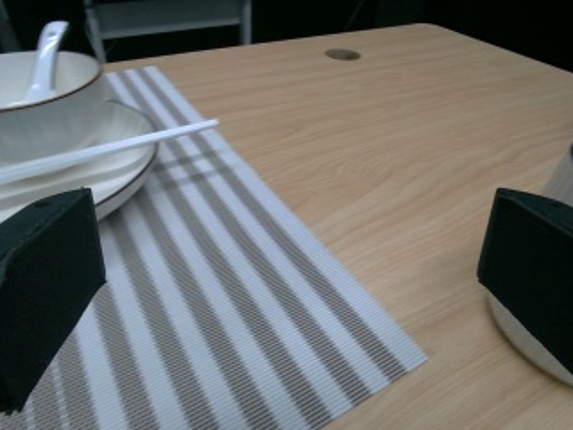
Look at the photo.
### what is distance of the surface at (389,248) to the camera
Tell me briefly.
That's 25.5 centimeters.

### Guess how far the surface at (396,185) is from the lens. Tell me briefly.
About 31.0 centimeters from the camera.

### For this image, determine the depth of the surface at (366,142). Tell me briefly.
I'd estimate 35.9 centimeters.

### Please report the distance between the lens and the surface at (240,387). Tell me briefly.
17.9 centimeters.

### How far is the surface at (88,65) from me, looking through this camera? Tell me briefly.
Roughly 29.0 centimeters from the viewpoint.

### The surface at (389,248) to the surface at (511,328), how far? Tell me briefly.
Around 8.1 centimeters, point to point.

